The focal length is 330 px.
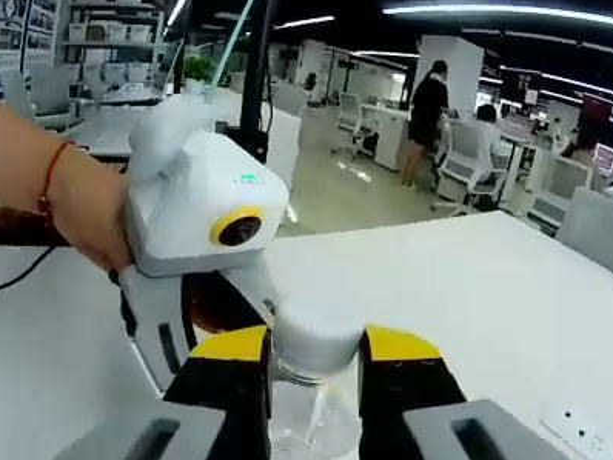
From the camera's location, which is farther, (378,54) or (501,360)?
(378,54)

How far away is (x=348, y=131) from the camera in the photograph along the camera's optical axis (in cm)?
456.6

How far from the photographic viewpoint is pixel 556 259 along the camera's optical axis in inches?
23.41

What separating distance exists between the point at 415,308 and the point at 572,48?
580.6cm

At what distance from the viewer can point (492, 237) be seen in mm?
661

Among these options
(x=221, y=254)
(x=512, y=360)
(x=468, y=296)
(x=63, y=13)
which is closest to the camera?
(x=221, y=254)

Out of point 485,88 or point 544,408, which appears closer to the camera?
point 544,408

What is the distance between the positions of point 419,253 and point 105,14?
4.819 metres

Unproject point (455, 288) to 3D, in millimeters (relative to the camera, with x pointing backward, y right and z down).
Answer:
(-462, 228, 97)

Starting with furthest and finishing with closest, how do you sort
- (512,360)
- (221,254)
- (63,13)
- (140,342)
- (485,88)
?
(485,88), (63,13), (512,360), (221,254), (140,342)

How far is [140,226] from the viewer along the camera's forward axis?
135mm

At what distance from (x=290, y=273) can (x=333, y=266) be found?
68 mm

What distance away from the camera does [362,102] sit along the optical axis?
171.61 inches

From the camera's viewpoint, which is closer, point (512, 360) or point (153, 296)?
point (153, 296)

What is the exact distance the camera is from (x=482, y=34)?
13.483ft

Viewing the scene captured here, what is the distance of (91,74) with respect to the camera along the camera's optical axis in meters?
3.171

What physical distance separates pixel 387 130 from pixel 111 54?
3935mm

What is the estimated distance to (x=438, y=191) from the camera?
3217 mm

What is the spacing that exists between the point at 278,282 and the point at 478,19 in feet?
17.850

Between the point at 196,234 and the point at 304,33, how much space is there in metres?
5.469

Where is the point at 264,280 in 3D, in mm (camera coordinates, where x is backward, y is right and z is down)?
(-194, -25, 31)

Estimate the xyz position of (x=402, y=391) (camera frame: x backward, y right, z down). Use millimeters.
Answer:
(-75, 25, 43)

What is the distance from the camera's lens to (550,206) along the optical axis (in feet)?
6.254
